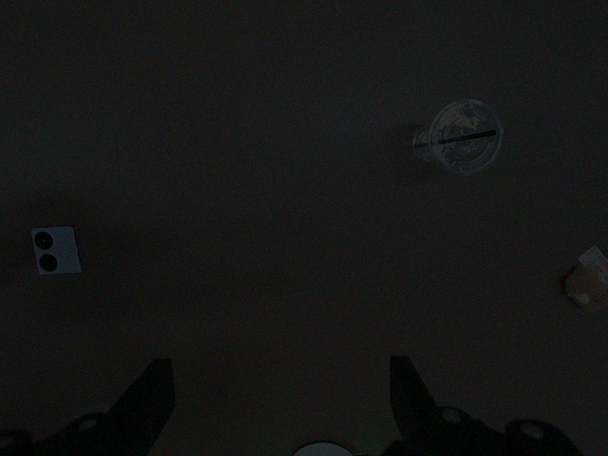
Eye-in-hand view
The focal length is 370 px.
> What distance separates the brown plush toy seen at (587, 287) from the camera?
0.626 m
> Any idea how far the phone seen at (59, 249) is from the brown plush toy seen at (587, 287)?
0.914 m
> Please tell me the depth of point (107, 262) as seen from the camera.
0.654 m
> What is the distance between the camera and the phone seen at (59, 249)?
0.631 m
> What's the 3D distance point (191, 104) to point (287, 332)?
0.430 m
